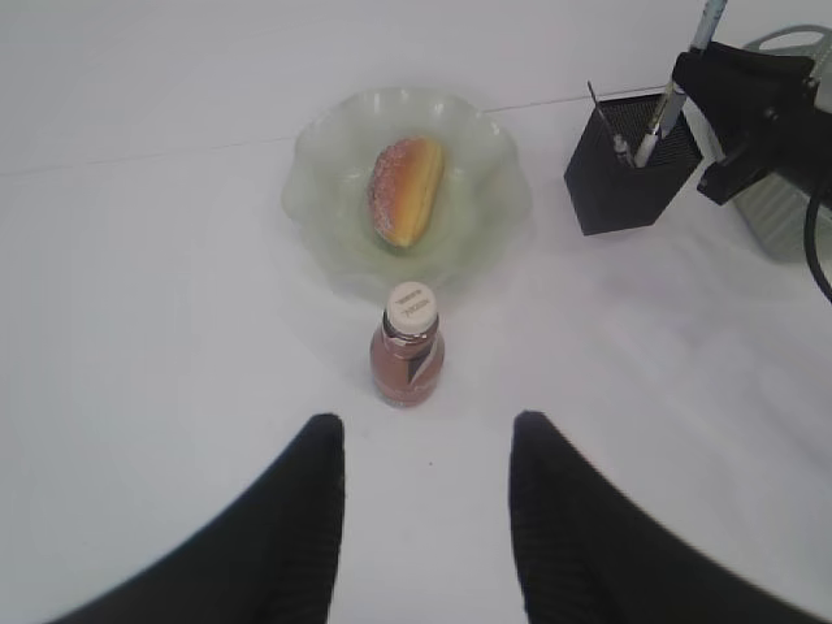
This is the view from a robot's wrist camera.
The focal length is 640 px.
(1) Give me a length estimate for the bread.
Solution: 10.1 centimeters or so.
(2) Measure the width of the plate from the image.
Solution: Around 21.5 centimeters, I'd say.
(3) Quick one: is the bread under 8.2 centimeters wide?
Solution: yes
